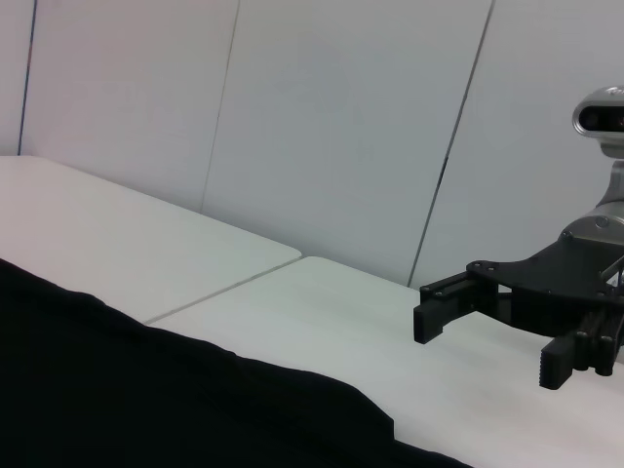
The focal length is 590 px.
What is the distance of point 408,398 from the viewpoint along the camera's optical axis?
0.547 meters

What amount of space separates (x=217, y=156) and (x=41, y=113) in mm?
359

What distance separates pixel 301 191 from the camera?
92.6 centimetres

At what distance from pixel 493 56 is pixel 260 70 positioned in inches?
13.34

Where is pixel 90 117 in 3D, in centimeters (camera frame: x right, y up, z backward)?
(-37.3, 20.8, -103.8)

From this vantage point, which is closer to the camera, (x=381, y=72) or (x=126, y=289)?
(x=126, y=289)

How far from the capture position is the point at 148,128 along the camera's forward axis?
100.1cm

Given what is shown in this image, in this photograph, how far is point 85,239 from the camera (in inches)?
29.26

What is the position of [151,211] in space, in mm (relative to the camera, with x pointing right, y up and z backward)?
(-241, 41, -932)

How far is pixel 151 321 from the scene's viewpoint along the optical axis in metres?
0.576

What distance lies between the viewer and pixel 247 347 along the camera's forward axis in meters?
0.568

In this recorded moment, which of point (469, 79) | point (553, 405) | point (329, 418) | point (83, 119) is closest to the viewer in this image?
point (329, 418)

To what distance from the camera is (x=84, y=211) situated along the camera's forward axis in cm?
85.7

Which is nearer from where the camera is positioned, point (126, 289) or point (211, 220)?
point (126, 289)

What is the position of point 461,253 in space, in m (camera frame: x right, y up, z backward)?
(0.224, -0.023, -0.853)

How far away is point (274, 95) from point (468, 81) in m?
0.287

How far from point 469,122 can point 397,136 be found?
0.330ft

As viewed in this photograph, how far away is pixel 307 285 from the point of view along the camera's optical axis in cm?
77.3

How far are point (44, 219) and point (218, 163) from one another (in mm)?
290

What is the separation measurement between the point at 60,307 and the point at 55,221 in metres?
0.272

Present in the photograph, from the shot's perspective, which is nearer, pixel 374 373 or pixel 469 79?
pixel 374 373

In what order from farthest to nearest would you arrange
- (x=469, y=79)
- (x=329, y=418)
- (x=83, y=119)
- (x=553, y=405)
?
(x=83, y=119), (x=469, y=79), (x=553, y=405), (x=329, y=418)

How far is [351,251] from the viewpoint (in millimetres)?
914
